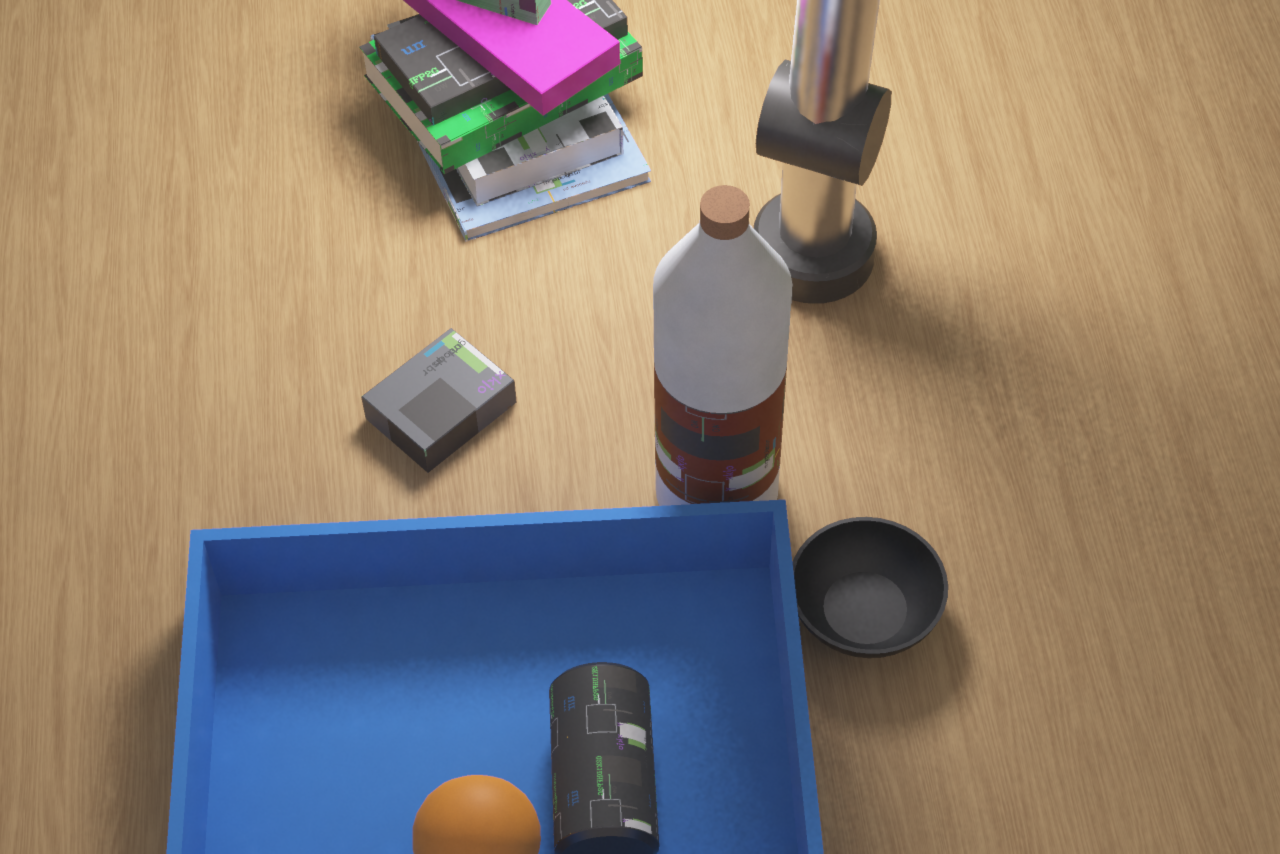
Question: Quick check: width of the bottle? Tell me briefly.
Answer: Around 0.08 metres across.

Question: I'm curious how wide the box seen at (439, 399) is. Tell me briefly.
Answer: roughly 0.09 metres

Question: Quick check: width of the bowl? Tell me briefly.
Answer: 0.10 metres or so.

Question: Can you measure the box seen at (439, 399) to the bottle seen at (720, 359)? Answer in a sentence.
Answer: It's about 0.29 metres.

Question: What's the depth of the bowl in this frame? Answer in a sentence.
Answer: It's roughly 1.54 metres from the lens.

